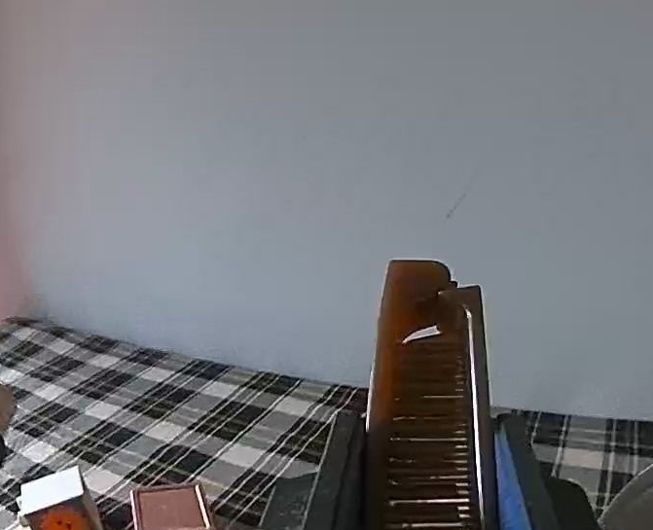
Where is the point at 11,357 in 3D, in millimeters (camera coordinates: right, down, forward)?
(-324, 90, 544)

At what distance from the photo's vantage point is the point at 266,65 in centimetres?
43.5

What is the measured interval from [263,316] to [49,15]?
0.387m

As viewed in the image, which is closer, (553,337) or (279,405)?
(553,337)

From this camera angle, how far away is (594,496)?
0.983ft

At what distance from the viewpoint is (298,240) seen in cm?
45.8

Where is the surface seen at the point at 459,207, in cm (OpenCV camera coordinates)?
(8.9, -3.9, 39.4)

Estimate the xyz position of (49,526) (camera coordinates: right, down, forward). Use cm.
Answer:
(-15.2, 13.5, 27.2)

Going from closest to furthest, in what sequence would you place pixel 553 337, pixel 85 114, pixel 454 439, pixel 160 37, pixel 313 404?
pixel 454 439, pixel 553 337, pixel 313 404, pixel 160 37, pixel 85 114

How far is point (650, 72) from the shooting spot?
1.030 ft

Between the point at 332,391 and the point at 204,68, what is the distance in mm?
276

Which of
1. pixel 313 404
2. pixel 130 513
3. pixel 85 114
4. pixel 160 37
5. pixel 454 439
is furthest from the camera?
pixel 85 114

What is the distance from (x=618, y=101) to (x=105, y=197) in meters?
0.448

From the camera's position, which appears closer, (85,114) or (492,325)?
(492,325)

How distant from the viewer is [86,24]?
0.513 meters

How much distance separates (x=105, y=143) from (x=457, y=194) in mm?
335

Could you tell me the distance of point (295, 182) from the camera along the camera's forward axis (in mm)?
447

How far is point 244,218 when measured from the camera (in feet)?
1.560

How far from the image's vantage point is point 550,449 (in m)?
0.351

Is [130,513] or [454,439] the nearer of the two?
[454,439]

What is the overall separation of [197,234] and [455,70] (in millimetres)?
254

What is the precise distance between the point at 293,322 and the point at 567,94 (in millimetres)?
269

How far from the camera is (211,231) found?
0.494m
